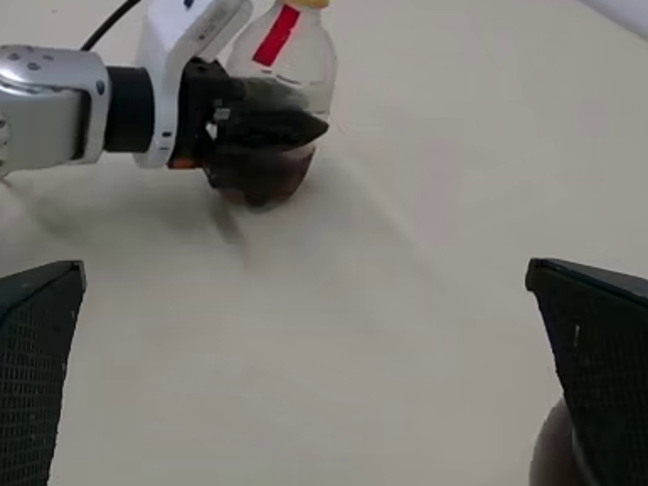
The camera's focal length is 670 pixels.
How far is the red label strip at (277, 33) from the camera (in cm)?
37.1
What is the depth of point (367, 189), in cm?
45.5
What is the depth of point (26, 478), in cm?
7.7
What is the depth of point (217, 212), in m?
0.425
